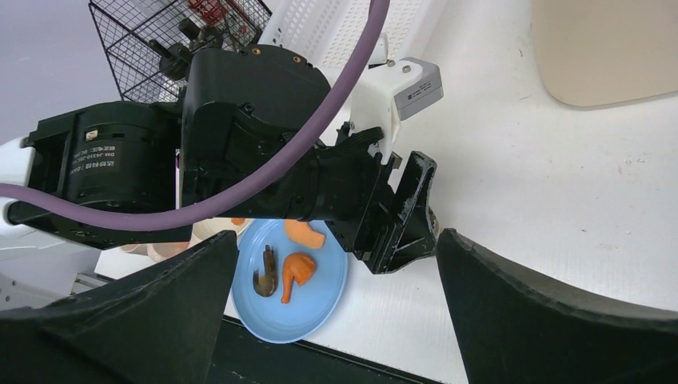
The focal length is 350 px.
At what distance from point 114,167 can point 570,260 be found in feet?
1.332

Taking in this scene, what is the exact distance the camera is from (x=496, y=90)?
0.451m

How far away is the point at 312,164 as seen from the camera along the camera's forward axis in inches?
9.28

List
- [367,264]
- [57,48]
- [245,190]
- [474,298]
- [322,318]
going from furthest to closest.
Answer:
[57,48] → [322,318] → [367,264] → [245,190] → [474,298]

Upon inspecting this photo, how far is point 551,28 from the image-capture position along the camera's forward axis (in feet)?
1.434

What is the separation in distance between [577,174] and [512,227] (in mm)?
90

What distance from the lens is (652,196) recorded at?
1.114 feet

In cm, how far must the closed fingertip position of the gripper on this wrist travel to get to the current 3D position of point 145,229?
9.3

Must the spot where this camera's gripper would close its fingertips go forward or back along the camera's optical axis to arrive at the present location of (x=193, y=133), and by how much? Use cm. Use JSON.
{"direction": "forward", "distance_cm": 2.6}

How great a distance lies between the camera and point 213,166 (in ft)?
0.644

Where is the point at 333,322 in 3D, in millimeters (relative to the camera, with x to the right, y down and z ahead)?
(-8, 166, 452)

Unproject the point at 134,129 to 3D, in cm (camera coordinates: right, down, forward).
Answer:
(-12.0, -3.9, 20.1)

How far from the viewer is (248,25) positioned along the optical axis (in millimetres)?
630

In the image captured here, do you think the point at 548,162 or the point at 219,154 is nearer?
the point at 219,154

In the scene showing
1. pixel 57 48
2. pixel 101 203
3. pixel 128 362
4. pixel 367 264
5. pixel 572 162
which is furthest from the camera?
pixel 57 48

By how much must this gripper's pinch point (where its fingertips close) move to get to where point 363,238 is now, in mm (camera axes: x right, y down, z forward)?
(20, 16, 121)

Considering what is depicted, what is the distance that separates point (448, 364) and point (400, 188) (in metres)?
0.233

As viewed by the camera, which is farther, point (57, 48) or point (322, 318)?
point (57, 48)

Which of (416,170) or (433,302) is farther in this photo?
(433,302)

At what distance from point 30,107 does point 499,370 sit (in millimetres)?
933

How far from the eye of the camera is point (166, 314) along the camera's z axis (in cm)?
8.9

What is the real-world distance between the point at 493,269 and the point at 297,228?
42.9 centimetres

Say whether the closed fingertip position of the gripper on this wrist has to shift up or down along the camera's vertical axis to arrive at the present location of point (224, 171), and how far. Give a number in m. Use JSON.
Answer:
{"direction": "up", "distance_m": 0.032}

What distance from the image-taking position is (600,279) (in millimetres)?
337

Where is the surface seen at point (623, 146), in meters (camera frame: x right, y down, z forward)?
(0.303, -0.052, 0.365)

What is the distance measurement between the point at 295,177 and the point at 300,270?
0.275m

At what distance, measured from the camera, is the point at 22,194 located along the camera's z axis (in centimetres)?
17.4
